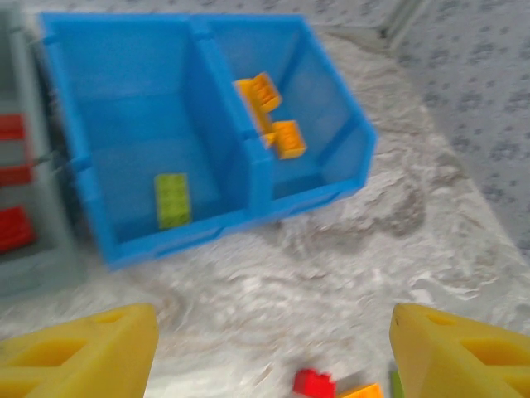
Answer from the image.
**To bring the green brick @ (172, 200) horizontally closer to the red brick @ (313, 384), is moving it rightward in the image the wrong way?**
no

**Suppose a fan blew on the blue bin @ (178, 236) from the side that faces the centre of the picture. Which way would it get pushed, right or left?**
left

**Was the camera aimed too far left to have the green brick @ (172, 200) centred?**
no

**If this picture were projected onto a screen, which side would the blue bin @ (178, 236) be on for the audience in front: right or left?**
left

